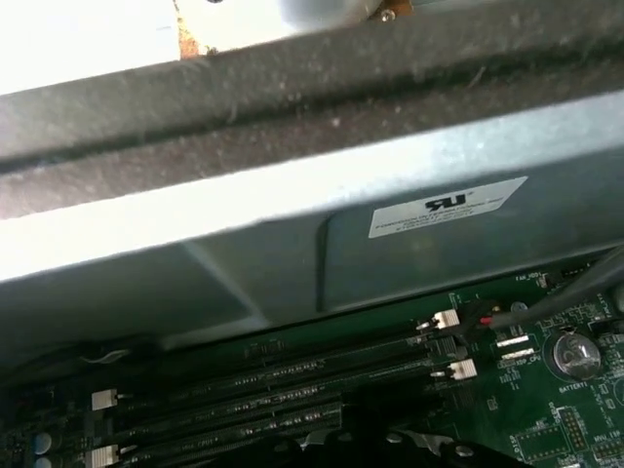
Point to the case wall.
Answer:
(292, 225)

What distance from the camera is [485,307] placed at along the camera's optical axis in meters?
0.16

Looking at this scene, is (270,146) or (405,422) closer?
(270,146)

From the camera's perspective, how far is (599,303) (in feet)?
0.58

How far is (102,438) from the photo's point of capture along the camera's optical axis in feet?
0.47

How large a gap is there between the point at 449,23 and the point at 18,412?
0.21 m

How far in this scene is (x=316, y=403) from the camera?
0.539ft

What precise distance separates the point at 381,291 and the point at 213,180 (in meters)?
0.13

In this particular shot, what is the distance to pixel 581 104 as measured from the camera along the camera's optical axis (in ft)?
0.12

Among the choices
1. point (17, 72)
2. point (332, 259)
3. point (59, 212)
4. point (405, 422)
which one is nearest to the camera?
point (59, 212)

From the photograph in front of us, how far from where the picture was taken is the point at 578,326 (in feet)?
0.57

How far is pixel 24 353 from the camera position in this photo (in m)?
0.13

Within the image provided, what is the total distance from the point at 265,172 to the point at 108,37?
297 millimetres

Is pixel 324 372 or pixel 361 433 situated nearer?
pixel 361 433

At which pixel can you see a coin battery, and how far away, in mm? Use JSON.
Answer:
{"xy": [576, 355], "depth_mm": 165}

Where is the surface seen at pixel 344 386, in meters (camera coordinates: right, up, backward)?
(0.014, -0.064, -0.167)

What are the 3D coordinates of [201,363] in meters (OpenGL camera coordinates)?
(-0.050, -0.056, -0.172)

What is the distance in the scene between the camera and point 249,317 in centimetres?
15.1

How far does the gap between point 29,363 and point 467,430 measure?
0.18m
